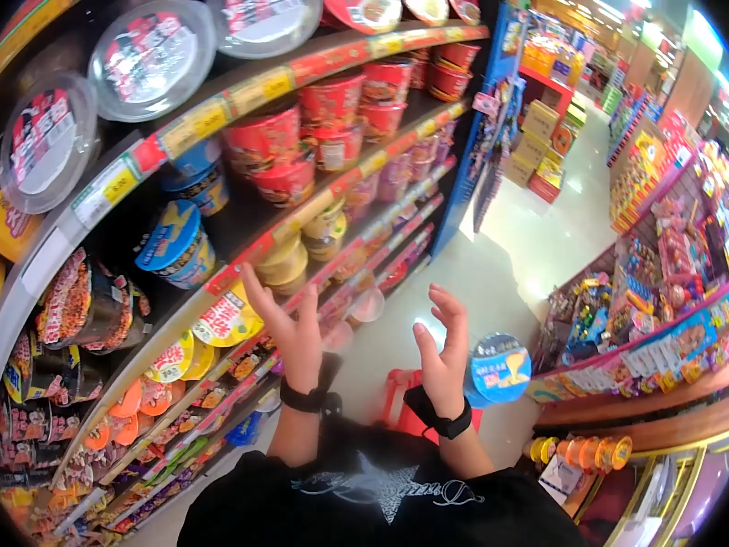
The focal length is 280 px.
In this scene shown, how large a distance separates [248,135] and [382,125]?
1.027ft

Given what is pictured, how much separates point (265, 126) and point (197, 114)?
100mm

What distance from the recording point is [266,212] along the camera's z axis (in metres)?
0.62

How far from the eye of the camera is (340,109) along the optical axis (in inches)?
16.57

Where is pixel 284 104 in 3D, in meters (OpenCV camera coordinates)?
(-0.113, -0.241, 0.335)

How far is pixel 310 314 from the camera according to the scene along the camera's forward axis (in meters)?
0.29

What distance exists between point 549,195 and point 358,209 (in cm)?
203.5

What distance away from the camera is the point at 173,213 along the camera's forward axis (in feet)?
1.22

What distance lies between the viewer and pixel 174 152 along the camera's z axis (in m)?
0.23

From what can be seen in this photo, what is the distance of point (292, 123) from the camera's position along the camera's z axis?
355 mm

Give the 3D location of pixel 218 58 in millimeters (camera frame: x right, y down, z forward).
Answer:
(-167, -247, 217)

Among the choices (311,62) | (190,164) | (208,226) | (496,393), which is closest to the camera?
(311,62)

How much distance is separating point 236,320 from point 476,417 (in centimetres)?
91.9

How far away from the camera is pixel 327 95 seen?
0.38 metres

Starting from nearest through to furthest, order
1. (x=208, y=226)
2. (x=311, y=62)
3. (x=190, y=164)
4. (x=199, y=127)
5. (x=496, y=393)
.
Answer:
(x=199, y=127) < (x=311, y=62) < (x=190, y=164) < (x=496, y=393) < (x=208, y=226)

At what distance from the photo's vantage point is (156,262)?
0.33 meters

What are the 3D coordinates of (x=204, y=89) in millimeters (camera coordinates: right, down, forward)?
(-178, -205, 223)

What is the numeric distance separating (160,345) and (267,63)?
49.0 centimetres

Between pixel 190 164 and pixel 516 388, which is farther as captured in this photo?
pixel 516 388

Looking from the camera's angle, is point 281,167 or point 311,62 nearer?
point 311,62

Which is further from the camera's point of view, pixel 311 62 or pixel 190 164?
pixel 190 164

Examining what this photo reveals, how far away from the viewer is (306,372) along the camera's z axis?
11.38 inches

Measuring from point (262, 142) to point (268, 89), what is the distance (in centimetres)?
8.4
